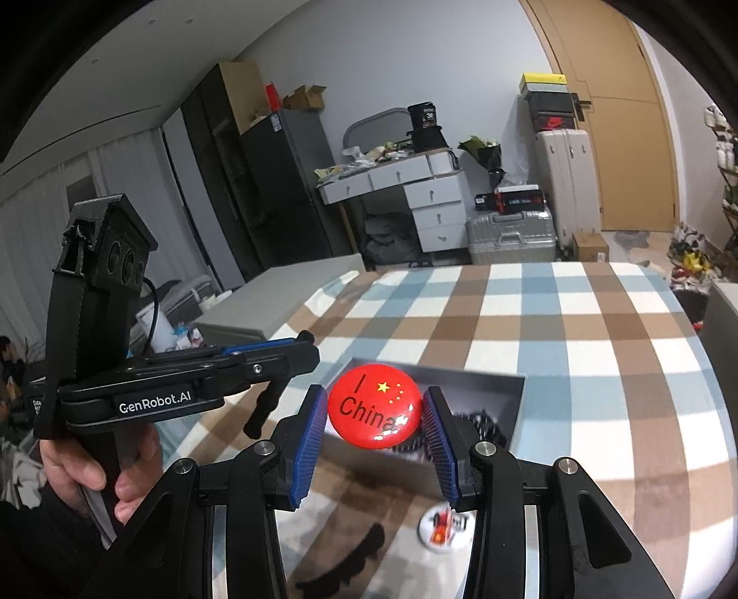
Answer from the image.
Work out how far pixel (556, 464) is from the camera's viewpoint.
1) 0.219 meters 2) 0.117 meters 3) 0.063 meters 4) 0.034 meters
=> 3
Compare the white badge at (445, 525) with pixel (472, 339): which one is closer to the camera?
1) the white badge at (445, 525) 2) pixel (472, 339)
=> 1
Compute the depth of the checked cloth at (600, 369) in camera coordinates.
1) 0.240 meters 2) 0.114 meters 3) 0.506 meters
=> 1
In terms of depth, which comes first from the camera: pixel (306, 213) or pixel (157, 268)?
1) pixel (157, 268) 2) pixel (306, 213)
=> 2
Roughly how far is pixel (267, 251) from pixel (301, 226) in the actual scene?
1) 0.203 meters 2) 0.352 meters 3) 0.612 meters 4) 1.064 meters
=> 3
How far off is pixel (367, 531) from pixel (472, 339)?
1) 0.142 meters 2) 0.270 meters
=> 2
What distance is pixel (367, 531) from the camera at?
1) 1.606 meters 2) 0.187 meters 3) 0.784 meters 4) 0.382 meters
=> 2
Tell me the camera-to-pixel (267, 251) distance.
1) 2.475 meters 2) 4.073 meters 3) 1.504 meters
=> 1
